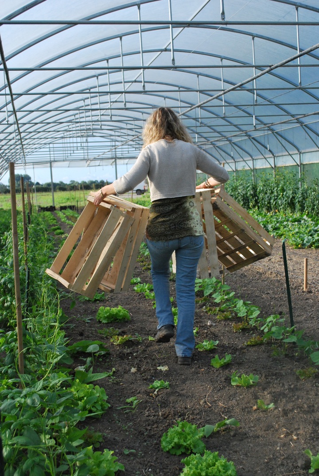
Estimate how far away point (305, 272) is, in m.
4.840
